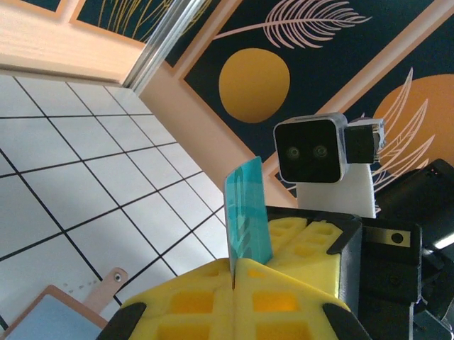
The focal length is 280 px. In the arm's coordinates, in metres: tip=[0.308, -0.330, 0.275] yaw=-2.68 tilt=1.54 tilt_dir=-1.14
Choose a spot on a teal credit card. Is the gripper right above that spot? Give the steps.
Teal credit card: at (246, 217)
Where the gripper would land: below the picture
Offset right in the picture ≈ 0.000 m
Offset up in the picture ≈ 0.019 m
Picture right, in the arm's axes = (cos(yaw), sin(yaw)) = (cos(-2.68), sin(-2.68)) = (-0.895, -0.445)
Picture up, in the arm's axes = (-sin(yaw), cos(yaw)) = (0.445, -0.895)
Move = offset right × picture right + offset up × picture up = 0.000 × (-0.895, -0.445) + 0.019 × (0.445, -0.895) = (0.008, -0.017) m
Goal = tip + move = (0.308, -0.330) + (0.008, -0.017) = (0.316, -0.347) m
Distance to move = √(0.008² + (-0.017)²) = 0.019 m
Lined up (within 0.02 m)? 0.019 < 0.02, so yes
